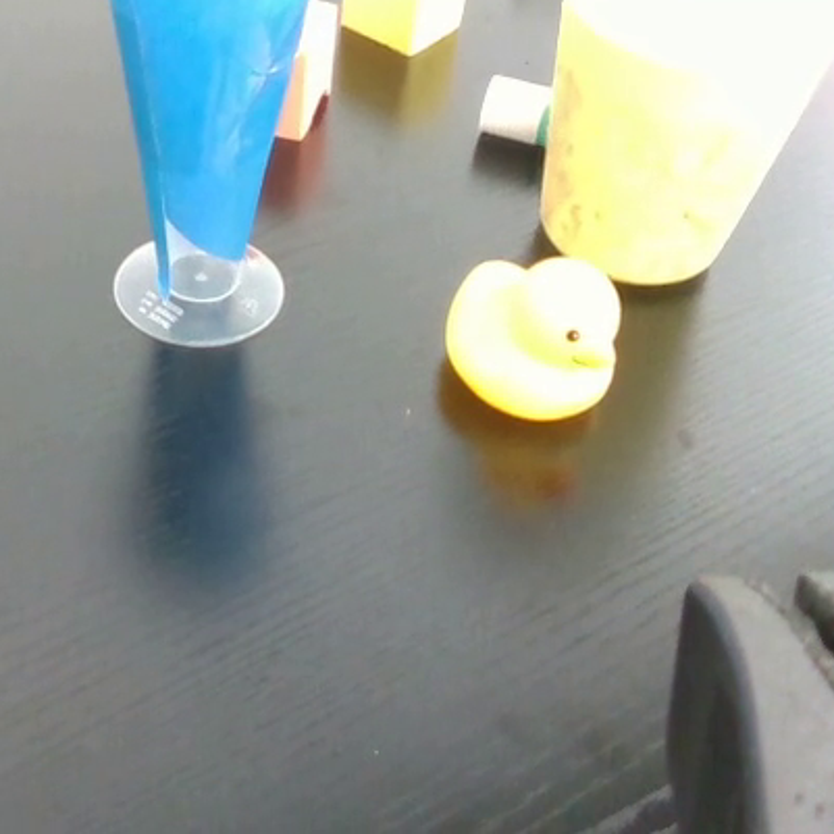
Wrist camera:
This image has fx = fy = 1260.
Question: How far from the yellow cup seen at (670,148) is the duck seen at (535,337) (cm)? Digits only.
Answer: 7.8

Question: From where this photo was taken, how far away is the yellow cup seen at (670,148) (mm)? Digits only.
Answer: 380

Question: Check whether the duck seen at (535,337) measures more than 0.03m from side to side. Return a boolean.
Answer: true

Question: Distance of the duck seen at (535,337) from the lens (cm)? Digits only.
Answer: 35.2

